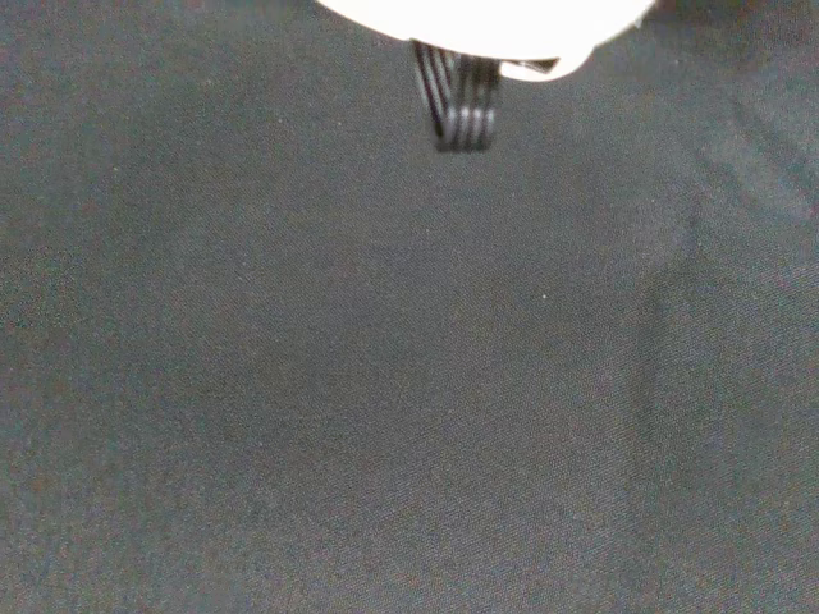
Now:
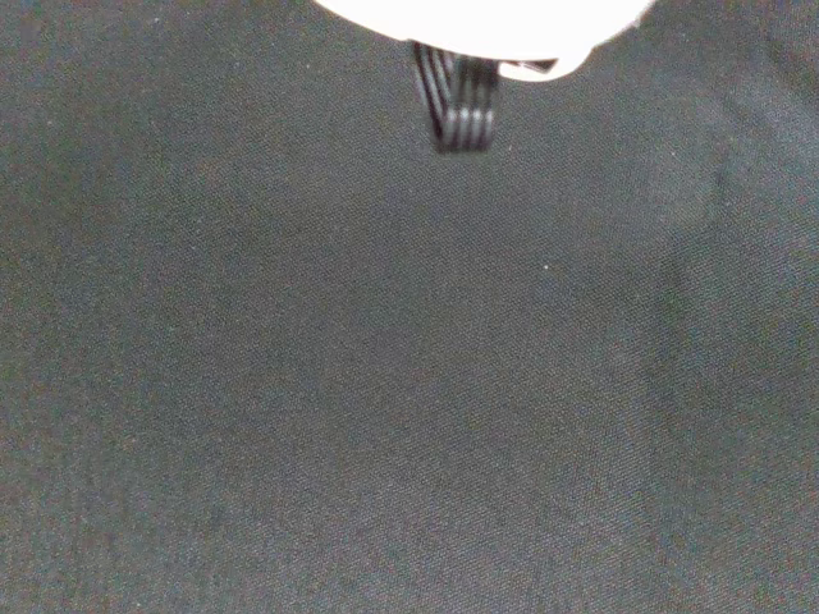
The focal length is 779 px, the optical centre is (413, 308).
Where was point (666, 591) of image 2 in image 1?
[647, 578]
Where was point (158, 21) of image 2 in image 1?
[210, 82]
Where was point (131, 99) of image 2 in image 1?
[187, 149]
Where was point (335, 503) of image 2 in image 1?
[361, 499]
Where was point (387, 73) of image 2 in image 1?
[407, 129]
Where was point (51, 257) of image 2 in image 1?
[117, 285]
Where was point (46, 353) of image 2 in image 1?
[111, 368]
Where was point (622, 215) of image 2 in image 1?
[609, 252]
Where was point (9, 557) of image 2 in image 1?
[76, 545]
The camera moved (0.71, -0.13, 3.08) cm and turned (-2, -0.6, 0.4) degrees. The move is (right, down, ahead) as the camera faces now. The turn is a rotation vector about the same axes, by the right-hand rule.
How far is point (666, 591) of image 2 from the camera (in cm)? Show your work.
In image 1: (647, 578)
Lens distortion: small
Without the rotation = (647, 578) rotated by (2, 0.6, -0.4) degrees = (655, 547)
Parallax in y = 547 - 591 = -44 px
Pixels from centre = 547 - 308 = 239 px
Depth = (focal length · move down - pixels from centre · move ahead) / parallax = (779 · (-0.13) - 239 · 3.08) / (-44) = (-101.27 - 736.12) / (-44) = -837.39 / (-44) = 19.0 cm
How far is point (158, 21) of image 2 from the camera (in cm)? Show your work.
In image 1: (210, 82)
Lens distortion: small
Without the rotation = (210, 82) rotated by (2, 0.6, -0.4) degrees = (215, 54)
Parallax in x = 215 - 158 = 57 px
Pixels from centre = 215 - 413 = -198 px
Depth = (focal length · move right - pixels from centre · move ahead) / parallax = (779 · 0.71 - (-198) · 3.08) / 57 = (553.09 - (-609.84)) / 57 = 1162.93 / 57 = 20.4 cm
